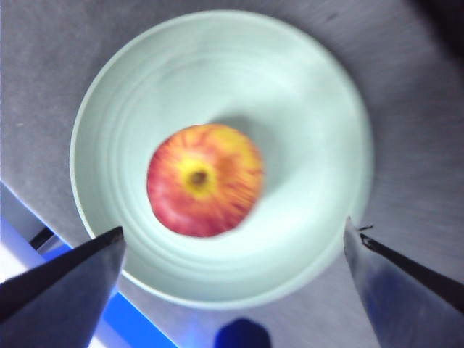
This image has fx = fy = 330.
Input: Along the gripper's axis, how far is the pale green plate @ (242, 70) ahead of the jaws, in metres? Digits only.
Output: 0.121
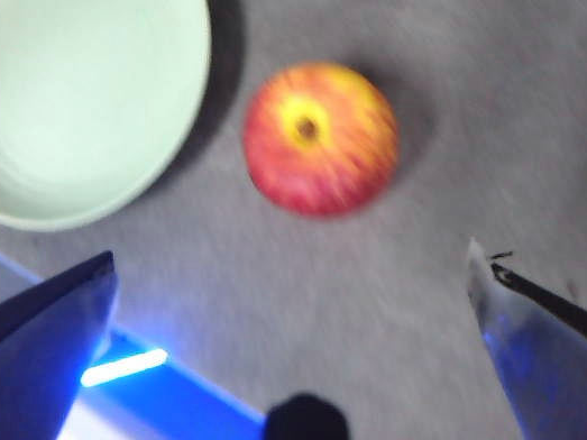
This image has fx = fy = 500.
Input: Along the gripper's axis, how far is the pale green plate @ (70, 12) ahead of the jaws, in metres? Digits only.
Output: 0.226
